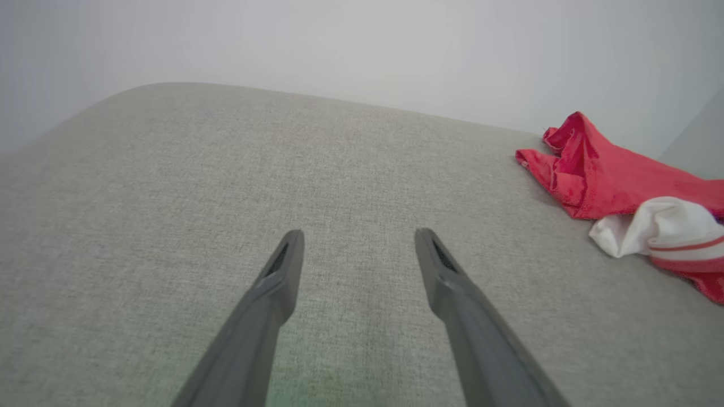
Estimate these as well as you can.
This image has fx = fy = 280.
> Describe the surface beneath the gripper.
a flat, grey, fabric-like surface
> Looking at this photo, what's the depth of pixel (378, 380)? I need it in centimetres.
13.0
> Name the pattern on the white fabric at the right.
red stripes
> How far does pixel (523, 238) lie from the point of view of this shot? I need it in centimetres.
20.4
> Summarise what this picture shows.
Two dark gripper fingers reach over a mostly empty grey surface, with crumpled red and white fabric at the right and a pale wall behind.
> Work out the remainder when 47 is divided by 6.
5
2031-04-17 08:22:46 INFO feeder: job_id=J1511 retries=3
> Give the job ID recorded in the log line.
J1511
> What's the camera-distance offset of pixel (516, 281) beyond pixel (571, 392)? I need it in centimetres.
4.0
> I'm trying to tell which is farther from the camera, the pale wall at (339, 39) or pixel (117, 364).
pale wall at (339, 39)
